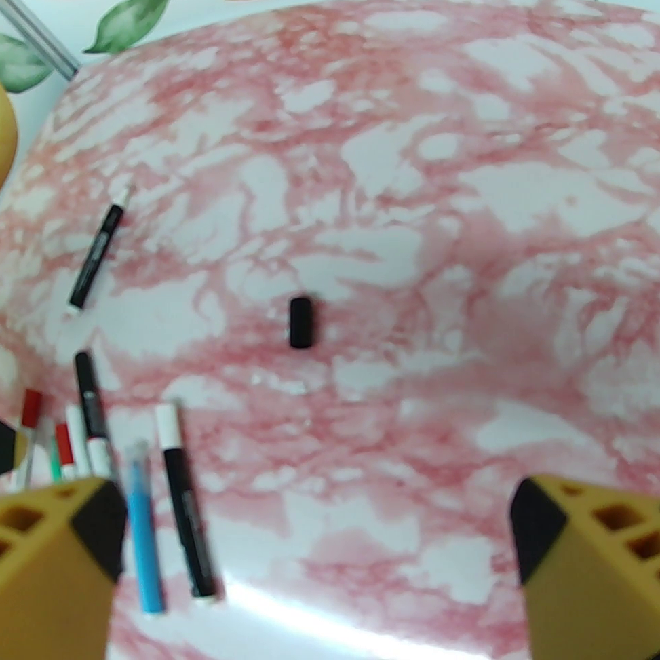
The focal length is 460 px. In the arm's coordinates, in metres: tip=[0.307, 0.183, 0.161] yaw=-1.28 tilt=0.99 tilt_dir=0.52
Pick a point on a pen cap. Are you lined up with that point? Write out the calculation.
Pen cap: pixel (165, 412)
Going straight down, the gripper lands at: (422, 507)
Gap right in the image ≈ -0.166 m
Gap up in the image ≈ 0.064 m
Image right, in the arm's axes = (cos(yaw), sin(yaw)) = (cos(-1.28), sin(-1.28)) = (0.287, -0.958)
Image up, in the arm's axes = (-sin(yaw), cos(yaw)) = (0.958, 0.287)
Move = gap right × image right + gap up × image up = -0.166 × (0.287, -0.958) + 0.064 × (0.958, 0.287) = (0.014, 0.177) m
New position = tip + move = (0.307, 0.183) + (0.014, 0.177) = (0.321, 0.360) m
Length of the move = √(0.014² + 0.177²) = 0.178 m
Lined up (within 0.02 m)? 0.178 ≥ 0.02, so no
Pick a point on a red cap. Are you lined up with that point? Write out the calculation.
Red cap: pixel (63, 441)
Going straight down, the gripper lands at: (422, 507)
Gap right in the image ≈ -0.278 m
Gap up in the image ≈ 0.039 m
Image right, in the arm's axes = (cos(yaw), sin(yaw)) = (cos(-1.28), sin(-1.28)) = (0.287, -0.958)
Image up, in the arm's axes = (-sin(yaw), cos(yaw)) = (0.958, 0.287)
Move = gap right × image right + gap up × image up = -0.278 × (0.287, -0.958) + 0.039 × (0.958, 0.287) = (-0.042, 0.278) m
New position = tip + move = (0.307, 0.183) + (-0.042, 0.278) = (0.265, 0.461) m
Length of the move = √((-0.042)² + 0.278²) = 0.281 m
Lined up (within 0.02 m)? 0.281 ≥ 0.02, so no
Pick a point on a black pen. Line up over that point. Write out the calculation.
Black pen: pixel (99, 246)
Going straight down, the gripper lands at: (422, 507)
Gap right in the image ≈ -0.264 m
Gap up in the image ≈ 0.217 m
Image right, in the arm's axes = (cos(yaw), sin(yaw)) = (cos(-1.28), sin(-1.28)) = (0.287, -0.958)
Image up, in the arm's axes = (-sin(yaw), cos(yaw)) = (0.958, 0.287)
Move = gap right × image right + gap up × image up = -0.264 × (0.287, -0.958) + 0.217 × (0.958, 0.287) = (0.132, 0.315) m
New position = tip + move = (0.307, 0.183) + (0.132, 0.315) = (0.439, 0.498) m
Length of the move = √(0.132² + 0.315²) = 0.342 m
Lined up before moving (within 0.02 m)? 0.342 ≥ 0.02, so no
